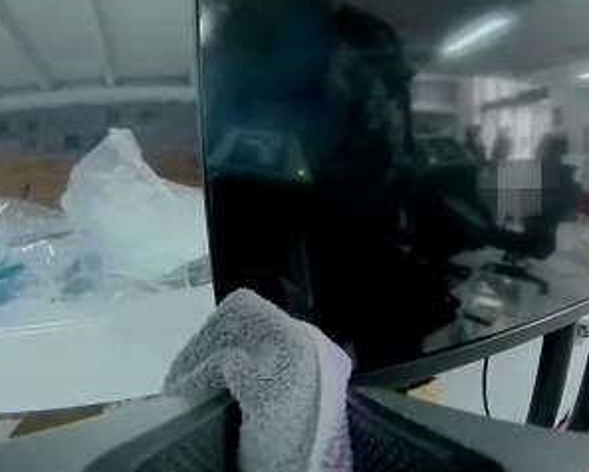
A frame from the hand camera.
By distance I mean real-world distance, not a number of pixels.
Prompt: The spot at pixel (x=463, y=227) from the spot at pixel (x=248, y=64), distance? A rough figure will do.
Response: about 122 millimetres

Prompt: Could you tell me how far apart the spot at pixel (x=435, y=359) and the spot at pixel (x=48, y=377) really are? A rough figure will do.
Response: about 226 millimetres

Prompt: Out of the spot at pixel (x=461, y=401) and the spot at pixel (x=330, y=135), which one is the farther away?
Response: the spot at pixel (x=461, y=401)

Prompt: Which is at less depth: the spot at pixel (x=248, y=64) or the spot at pixel (x=145, y=54)?
Response: the spot at pixel (x=248, y=64)

Prompt: I'd like to know the distance between the spot at pixel (x=461, y=401) and the spot at pixel (x=145, y=54). A rough figure will do.
Response: about 1096 millimetres

Prompt: Estimate the camera's range to the spot at pixel (x=435, y=359). A rough figure will do.
Response: about 149 millimetres

